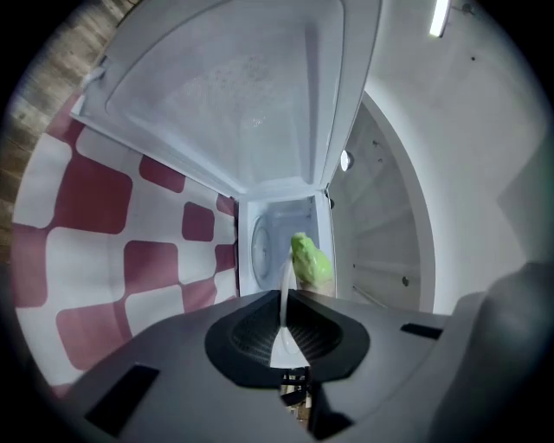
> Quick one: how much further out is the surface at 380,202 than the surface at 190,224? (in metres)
2.656 m
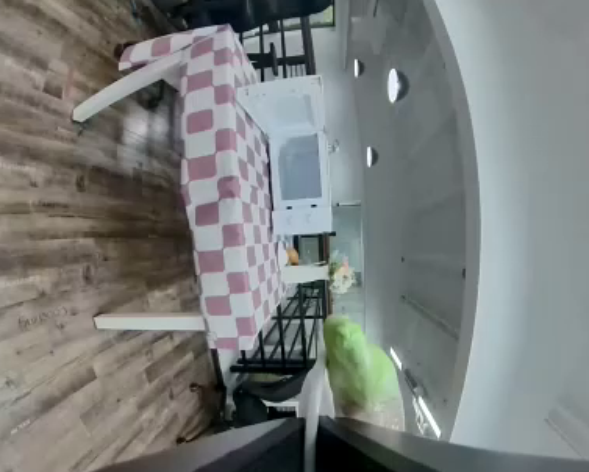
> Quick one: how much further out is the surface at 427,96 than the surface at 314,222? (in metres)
2.856 m
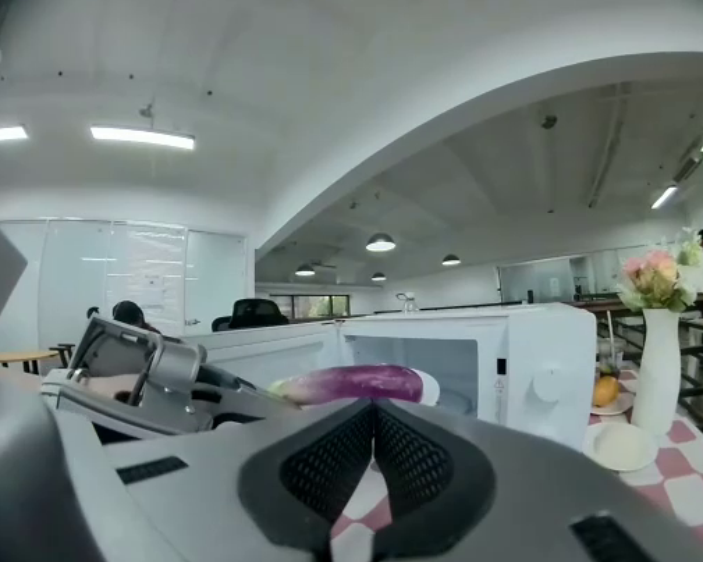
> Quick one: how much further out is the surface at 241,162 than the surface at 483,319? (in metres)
2.508 m
